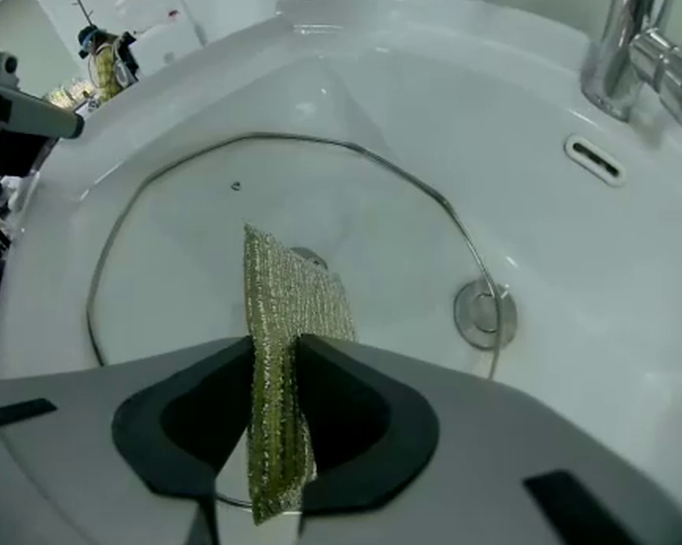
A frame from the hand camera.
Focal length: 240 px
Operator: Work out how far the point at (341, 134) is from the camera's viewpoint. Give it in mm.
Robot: 261 mm.
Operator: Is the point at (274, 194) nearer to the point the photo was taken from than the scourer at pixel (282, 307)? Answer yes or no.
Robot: No.
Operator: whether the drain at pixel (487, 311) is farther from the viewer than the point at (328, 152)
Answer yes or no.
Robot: No.
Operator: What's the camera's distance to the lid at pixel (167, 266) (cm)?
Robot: 19.9 cm.
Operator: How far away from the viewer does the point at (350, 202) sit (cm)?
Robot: 25.5 cm.
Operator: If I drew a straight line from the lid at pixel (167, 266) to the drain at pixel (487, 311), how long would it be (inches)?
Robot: 12.1 in.
